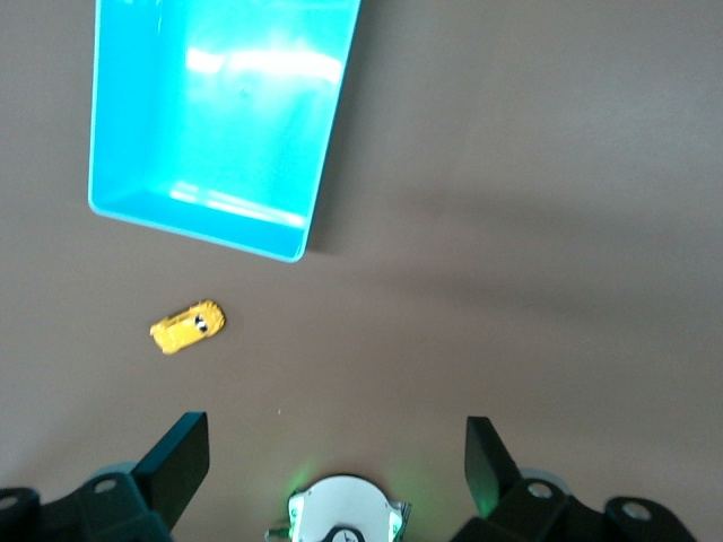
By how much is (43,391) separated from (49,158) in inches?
14.32

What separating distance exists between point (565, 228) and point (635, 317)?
0.168 meters

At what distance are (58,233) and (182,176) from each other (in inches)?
7.73

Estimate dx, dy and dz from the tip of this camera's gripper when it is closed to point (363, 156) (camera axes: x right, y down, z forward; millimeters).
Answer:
(8, -209, 375)

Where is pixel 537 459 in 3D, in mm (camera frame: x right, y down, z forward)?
(269, 286, 679)

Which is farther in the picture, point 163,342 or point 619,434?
point 619,434

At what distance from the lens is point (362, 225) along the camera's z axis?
0.568m

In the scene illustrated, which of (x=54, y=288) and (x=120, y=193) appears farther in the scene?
(x=54, y=288)

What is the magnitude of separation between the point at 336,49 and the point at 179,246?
323 millimetres

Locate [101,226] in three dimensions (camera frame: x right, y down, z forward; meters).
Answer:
(-0.354, -0.066, 0.582)

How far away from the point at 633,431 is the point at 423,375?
33.4 centimetres

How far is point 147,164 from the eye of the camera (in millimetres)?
550

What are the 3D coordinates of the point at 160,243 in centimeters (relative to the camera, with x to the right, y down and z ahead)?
(-27.5, -4.4, 58.8)

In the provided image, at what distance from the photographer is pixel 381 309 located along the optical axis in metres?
0.607

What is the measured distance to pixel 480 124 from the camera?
1.711 ft

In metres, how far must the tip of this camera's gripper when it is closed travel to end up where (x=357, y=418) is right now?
0.527

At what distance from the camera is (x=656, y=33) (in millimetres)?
482

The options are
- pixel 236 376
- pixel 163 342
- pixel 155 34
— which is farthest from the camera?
pixel 236 376

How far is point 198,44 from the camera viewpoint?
19.90 inches

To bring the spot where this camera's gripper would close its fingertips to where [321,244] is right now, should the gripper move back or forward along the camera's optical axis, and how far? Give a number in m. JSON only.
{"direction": "forward", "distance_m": 0.415}

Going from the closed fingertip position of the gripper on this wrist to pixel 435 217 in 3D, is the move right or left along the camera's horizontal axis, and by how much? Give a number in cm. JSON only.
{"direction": "right", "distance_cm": 10.0}

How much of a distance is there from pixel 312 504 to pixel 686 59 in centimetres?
77.2

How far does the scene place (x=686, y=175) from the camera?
0.531m

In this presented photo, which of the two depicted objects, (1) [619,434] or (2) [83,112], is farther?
(1) [619,434]

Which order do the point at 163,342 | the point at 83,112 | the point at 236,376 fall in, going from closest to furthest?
1. the point at 83,112
2. the point at 163,342
3. the point at 236,376

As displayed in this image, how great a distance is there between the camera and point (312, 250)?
0.582m

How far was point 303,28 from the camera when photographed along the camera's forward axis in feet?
1.626
